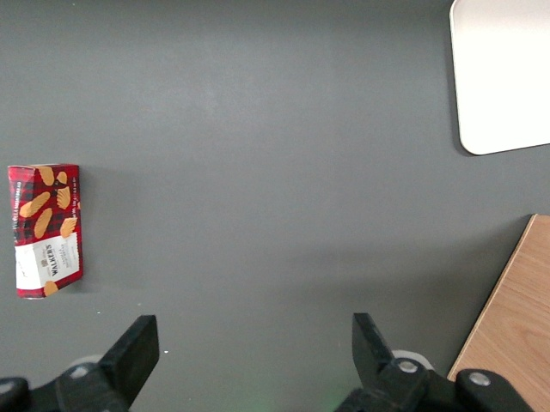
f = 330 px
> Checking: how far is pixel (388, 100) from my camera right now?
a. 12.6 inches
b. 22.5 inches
b.
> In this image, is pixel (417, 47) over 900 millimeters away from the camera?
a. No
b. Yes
a.
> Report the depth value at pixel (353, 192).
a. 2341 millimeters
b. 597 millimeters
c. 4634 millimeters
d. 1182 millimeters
b.
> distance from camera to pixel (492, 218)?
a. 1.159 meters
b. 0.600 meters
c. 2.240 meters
b.
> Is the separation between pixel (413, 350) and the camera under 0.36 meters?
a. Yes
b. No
b.
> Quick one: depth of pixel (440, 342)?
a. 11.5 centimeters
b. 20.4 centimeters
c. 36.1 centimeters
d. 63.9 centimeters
d.
